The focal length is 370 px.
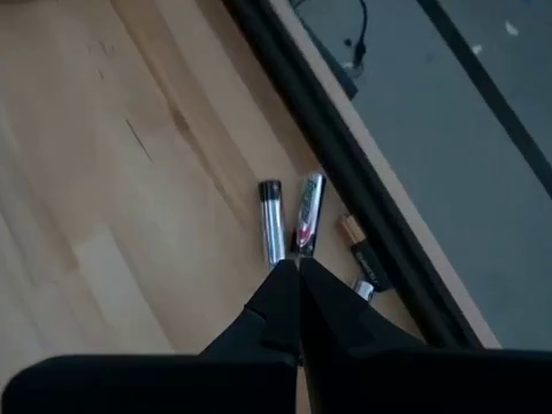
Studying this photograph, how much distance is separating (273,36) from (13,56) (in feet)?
0.524

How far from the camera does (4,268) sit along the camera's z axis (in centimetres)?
19.3

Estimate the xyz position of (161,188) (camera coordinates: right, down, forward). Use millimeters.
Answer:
(-68, -11, 219)

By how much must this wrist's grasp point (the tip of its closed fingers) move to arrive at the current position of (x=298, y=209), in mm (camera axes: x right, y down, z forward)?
(10, -17, 122)

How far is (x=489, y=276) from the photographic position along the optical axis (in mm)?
1158

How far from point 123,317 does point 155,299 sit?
0.064ft

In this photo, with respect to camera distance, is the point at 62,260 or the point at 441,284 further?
the point at 441,284

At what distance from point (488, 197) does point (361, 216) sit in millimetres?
1159

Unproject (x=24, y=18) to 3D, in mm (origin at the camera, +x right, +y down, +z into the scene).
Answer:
(-157, -117, 222)

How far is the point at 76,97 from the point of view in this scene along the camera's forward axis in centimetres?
21.9

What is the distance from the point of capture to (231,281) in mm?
216

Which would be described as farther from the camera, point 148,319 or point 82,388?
point 148,319

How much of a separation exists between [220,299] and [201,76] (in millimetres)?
140

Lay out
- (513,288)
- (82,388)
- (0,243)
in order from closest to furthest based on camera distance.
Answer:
(82,388)
(0,243)
(513,288)

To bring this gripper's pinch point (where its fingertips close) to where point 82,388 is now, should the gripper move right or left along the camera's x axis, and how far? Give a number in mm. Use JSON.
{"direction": "left", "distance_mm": 22}

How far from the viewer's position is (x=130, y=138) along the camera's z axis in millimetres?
221

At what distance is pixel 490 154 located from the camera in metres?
1.243

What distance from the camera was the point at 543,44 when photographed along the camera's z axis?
1.374m

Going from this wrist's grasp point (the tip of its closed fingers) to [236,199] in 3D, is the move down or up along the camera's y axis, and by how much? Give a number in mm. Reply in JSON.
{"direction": "up", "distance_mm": 23}

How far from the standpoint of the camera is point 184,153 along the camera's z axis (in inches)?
8.88

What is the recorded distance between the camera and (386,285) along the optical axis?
0.223 meters

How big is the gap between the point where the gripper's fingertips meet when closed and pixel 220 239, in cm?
11.6

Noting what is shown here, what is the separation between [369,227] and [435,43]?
128.9 centimetres

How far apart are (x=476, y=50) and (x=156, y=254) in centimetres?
144.4

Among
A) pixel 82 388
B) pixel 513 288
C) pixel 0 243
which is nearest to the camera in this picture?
pixel 82 388

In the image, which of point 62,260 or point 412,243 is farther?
point 412,243

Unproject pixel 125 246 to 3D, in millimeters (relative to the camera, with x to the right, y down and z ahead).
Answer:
(-86, 23, 208)
